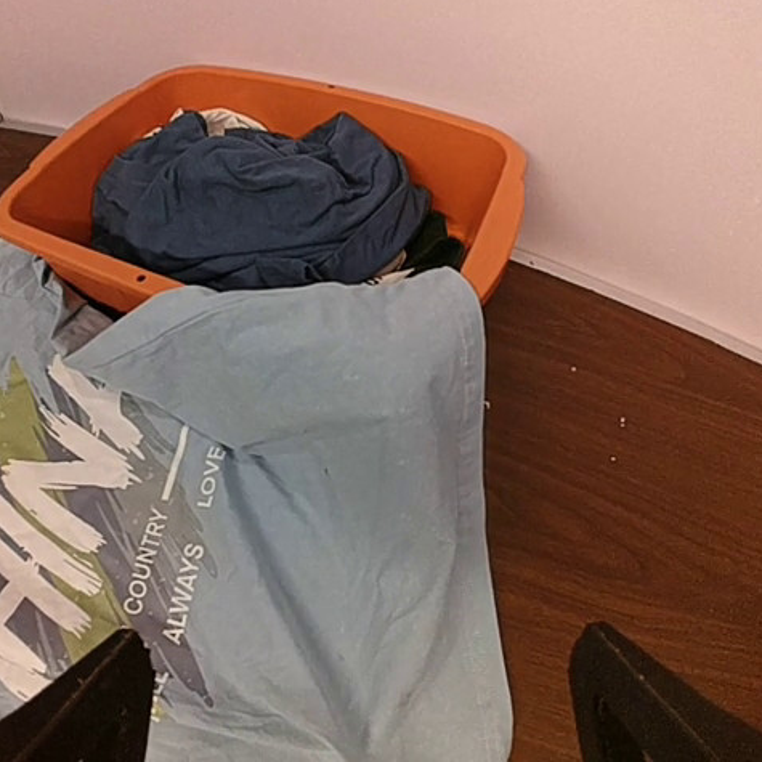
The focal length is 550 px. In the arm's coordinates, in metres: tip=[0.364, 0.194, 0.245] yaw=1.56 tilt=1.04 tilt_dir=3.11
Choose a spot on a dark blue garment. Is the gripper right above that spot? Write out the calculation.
Dark blue garment: pixel (243, 209)
Where the gripper would land: (349, 698)
Error right in the image ≈ -0.082 m
Error up in the image ≈ 0.331 m
Image right, in the arm's axes = (cos(yaw), sin(yaw)) = (cos(1.56), sin(1.56)) = (0.011, 1.000)
Image up, in the arm's axes = (-sin(yaw), cos(yaw)) = (-1.000, 0.011)
Move = error right · image right + error up · image up = -0.082 · (0.011, 1.000) + 0.331 · (-1.000, 0.011) = (-0.332, -0.078) m
Goal = tip + move = (0.364, 0.194) + (-0.332, -0.078) = (0.032, 0.116) m
Distance to move = √((-0.332)² + (-0.078)²) = 0.341 m
Lined up (within 0.02 m)? 0.341 ≥ 0.02, so no
